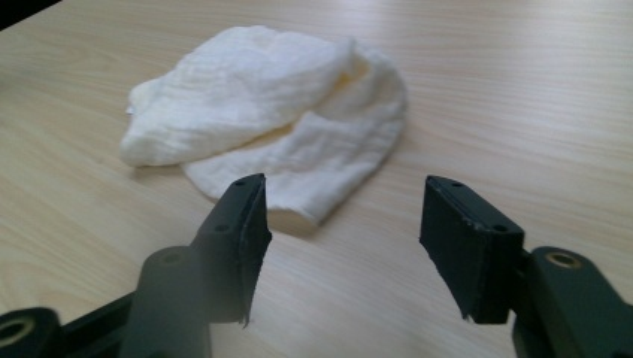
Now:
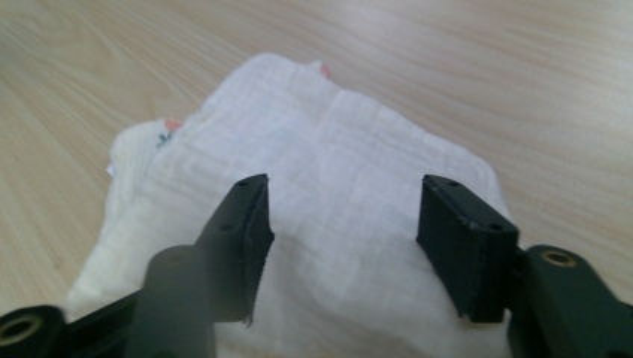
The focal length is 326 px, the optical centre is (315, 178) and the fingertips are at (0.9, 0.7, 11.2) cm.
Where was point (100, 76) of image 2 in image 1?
[110, 71]
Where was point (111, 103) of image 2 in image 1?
[120, 82]
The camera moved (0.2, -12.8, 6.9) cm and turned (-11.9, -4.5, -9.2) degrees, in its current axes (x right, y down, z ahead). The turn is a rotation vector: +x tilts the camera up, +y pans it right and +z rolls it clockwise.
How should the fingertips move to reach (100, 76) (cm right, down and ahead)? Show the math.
In image 1: (110, 71)
Lens distortion: small
Corrected for the turn = (110, 71) rotated by (11.9, 4.5, 9.2) degrees = (151, -36)
Shift in y = -36 - 76 = -112 px
Pixels from centre = -36 - 178 = -214 px
Depth = (focal length * move down - pixels from centre * move ahead) / shift = (326 * (-12.8) - (-214) * 6.9) / (-112) = (-4172.8 - (-1476.6)) / (-112) = -2696.2 / (-112) = 24.1 cm
Right of the camera ≈ -16.1 cm
Down from the camera ≈ -7.6 cm
Offset = (right, down, depth) - fingertips = (-16.1, -7.6, 24.1) - (0.9, 0.7, 11.2) = (-17.0, -8.3, 12.9) cm
Between the fingers? no
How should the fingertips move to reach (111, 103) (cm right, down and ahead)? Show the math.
In image 1: (120, 82)
Lens distortion: small
Corrected for the turn = (120, 82) rotated by (11.9, 4.5, 9.2) degrees = (160, -22)
Shift in y = -22 - 103 = -125 px
Pixels from centre = -22 - 178 = -200 px
Depth = (focal length * move down - pixels from centre * move ahead) / shift = (326 * (-12.8) - (-200) * 6.9) / (-125) = (-4172.8 - (-1380)) / (-125) = -2792.8 / (-125) = 22.3 cm
Right of the camera ≈ -14.2 cm
Down from the camera ≈ -5.2 cm
Offset = (right, down, depth) - fingertips = (-14.2, -5.2, 22.3) - (0.9, 0.7, 11.2) = (-15.1, -5.9, 11.1) cm
Between the fingers? no
